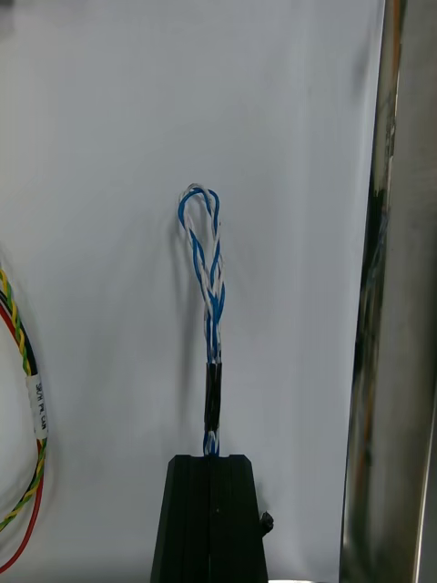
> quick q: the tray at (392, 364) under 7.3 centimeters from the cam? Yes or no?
No.
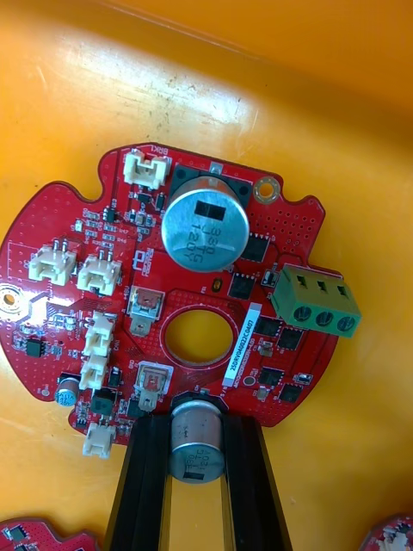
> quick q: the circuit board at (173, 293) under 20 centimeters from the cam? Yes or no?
Yes.
